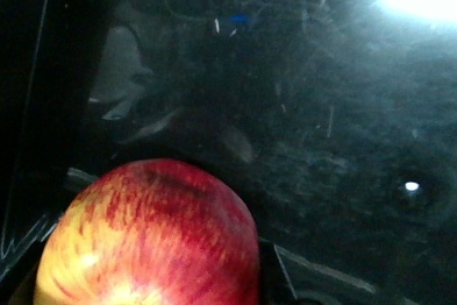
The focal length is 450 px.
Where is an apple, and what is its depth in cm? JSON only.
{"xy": [149, 276], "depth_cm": 11.2}
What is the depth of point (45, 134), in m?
0.18
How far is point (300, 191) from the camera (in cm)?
16.7
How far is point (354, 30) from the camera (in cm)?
15.2
